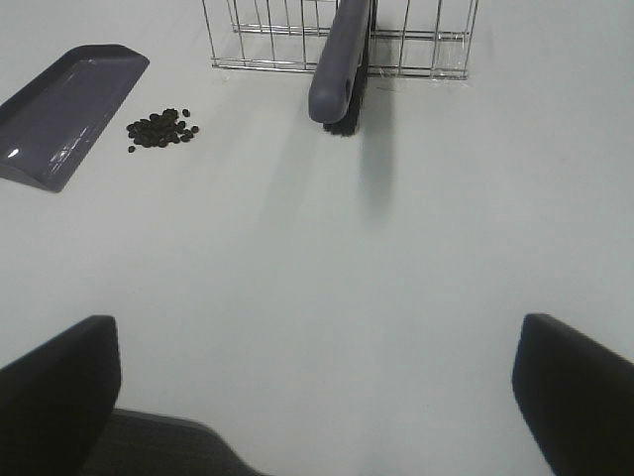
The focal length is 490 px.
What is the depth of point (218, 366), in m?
0.356
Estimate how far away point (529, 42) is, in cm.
59.7
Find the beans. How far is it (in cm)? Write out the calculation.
Pixel: (161, 128)
Endpoints: (128, 136), (187, 123)
Apparent size = sqrt((187 - 128)^2 + (136 - 123)^2) = 60 px
Real size ≈ 6.1 cm
Distance = focal length * real size / apparent size = 490 * 6.1 / 60 = 49.8 cm
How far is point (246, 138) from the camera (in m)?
0.506
